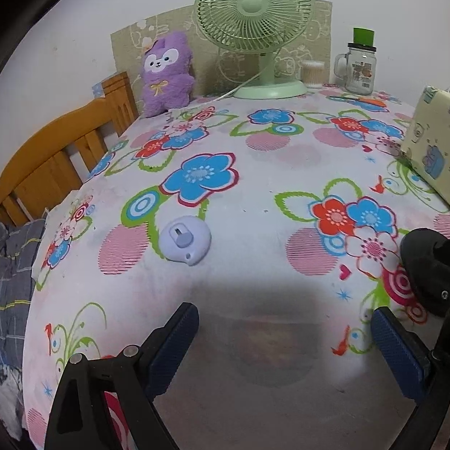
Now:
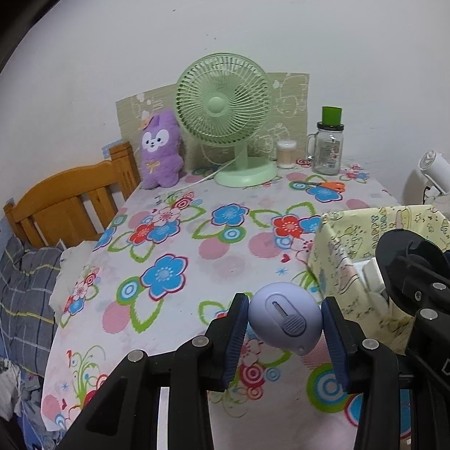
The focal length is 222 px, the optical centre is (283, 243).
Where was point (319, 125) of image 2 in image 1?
[350, 44]
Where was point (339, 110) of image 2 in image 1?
[371, 32]
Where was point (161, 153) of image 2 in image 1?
[169, 72]
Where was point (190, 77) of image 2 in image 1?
out of view
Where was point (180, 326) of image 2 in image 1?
[252, 231]
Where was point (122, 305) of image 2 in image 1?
[133, 226]
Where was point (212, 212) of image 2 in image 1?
[247, 115]
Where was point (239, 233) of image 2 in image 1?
[295, 128]
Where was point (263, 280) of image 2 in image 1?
[354, 166]
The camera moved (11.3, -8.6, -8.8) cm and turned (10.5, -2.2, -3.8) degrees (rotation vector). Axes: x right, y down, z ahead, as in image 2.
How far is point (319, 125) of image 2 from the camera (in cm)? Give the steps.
Match in image 1: (350, 44)
Lens distortion: too large to triangulate
Estimated depth ≈ 50.8 cm
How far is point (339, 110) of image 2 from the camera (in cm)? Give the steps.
Match in image 1: (371, 32)
Lens distortion: too large to triangulate
Estimated depth ≈ 47.3 cm
